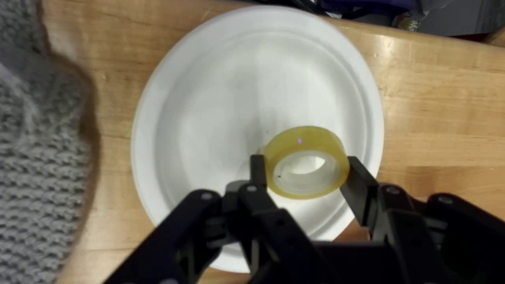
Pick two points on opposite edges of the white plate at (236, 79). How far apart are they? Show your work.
Real size ≈ 14.2 cm
Edges: (132, 132), (372, 77)
Size in the image = √((372 - 132)² + (132 - 77)²) = 246 px
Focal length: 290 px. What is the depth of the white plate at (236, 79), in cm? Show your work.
Distance from the camera = focal length × real size / size in the image = 290 × 14.2 / 246 = 16.7 cm
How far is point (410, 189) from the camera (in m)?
0.236
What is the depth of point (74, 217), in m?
0.148
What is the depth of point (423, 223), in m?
0.096
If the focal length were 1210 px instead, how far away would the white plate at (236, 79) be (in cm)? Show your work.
Distance from the camera = focal length × real size / size in the image = 1210 × 14.2 / 246 = 69.8 cm
